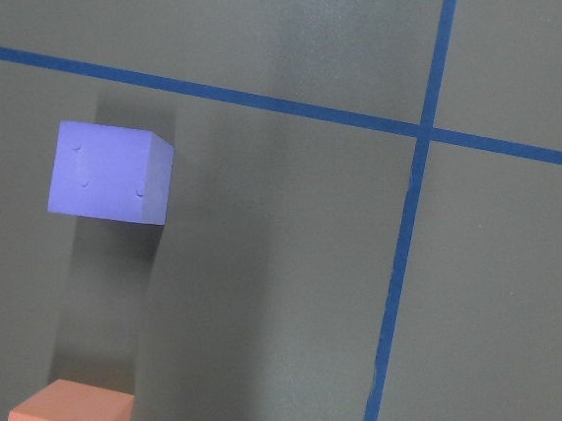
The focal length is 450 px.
The distance between the camera and the point at column 400, row 337 comes out to 348mm.
In this image, the depth of the point at column 31, row 73 is roughly 357mm.
The point at column 194, row 229 has a depth from the camera of 352mm.
The distance between the lens and the point at column 416, row 280 is 350mm.
Going straight from the point at column 216, row 249 to the point at column 416, row 280 covers 155mm.
